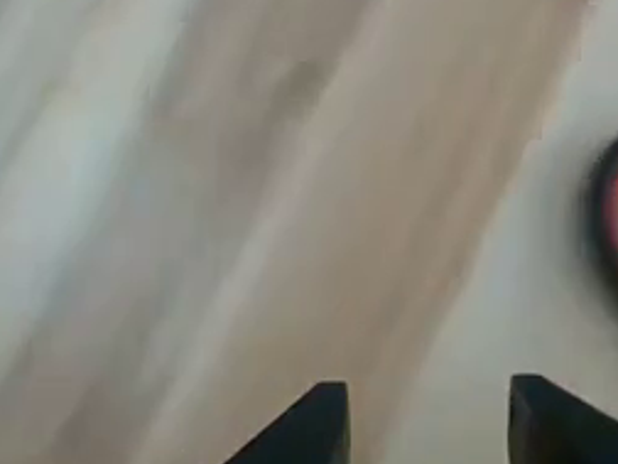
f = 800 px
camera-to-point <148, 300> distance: 0.165 m
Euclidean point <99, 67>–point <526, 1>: 0.097 m
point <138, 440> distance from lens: 0.160 m
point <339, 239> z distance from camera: 0.171 m
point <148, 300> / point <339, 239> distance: 0.042 m
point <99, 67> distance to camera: 0.174 m
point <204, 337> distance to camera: 0.165 m
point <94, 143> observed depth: 0.170 m
